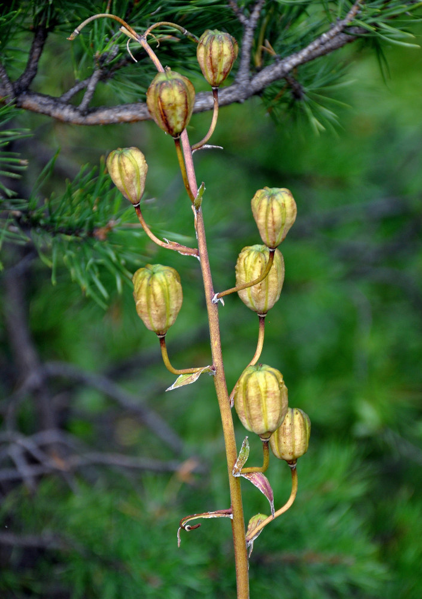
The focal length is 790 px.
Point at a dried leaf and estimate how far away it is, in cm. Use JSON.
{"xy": [188, 378], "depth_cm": 25.9}
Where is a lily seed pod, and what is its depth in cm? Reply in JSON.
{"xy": [261, 399], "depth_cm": 24.9}
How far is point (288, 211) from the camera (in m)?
0.255
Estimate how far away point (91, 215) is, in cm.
33.8
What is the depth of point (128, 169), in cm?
26.6
